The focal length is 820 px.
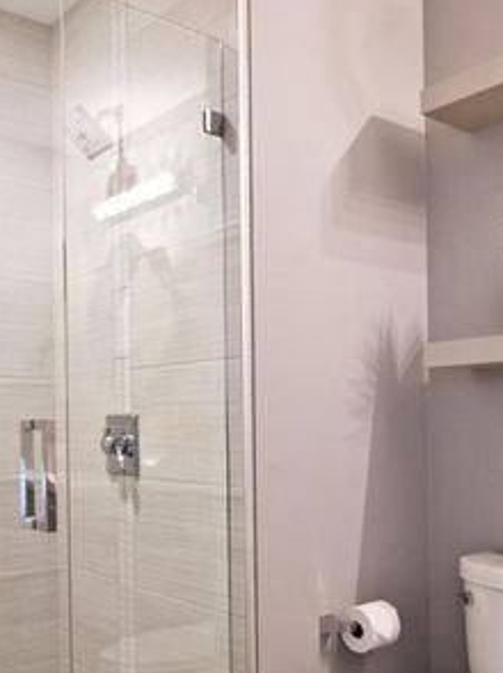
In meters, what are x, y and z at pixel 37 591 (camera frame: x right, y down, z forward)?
(-0.49, 0.58, 1.82)

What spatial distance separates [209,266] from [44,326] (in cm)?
42

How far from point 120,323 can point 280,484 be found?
21.2 inches

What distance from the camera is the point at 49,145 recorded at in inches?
76.8

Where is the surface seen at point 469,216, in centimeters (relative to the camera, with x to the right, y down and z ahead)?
(59, -32, 227)

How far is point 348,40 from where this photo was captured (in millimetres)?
2257

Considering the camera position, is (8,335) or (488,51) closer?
(8,335)

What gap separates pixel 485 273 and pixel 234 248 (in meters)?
0.70

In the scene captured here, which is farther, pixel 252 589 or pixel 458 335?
pixel 458 335

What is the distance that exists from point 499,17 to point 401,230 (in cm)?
58

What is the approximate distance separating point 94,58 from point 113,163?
0.23m

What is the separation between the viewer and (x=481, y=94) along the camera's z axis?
2.03m

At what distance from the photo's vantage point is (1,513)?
1.82 meters

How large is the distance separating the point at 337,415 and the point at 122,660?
0.81m

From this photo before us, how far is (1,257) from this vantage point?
1.91 metres

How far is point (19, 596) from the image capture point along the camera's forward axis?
71.6 inches

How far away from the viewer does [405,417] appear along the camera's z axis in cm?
225

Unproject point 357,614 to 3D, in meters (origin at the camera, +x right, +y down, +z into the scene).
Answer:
(0.26, 0.69, 1.94)

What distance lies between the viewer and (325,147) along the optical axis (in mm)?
2167

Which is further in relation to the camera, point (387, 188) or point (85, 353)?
point (387, 188)

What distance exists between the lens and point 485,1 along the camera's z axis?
7.52 ft
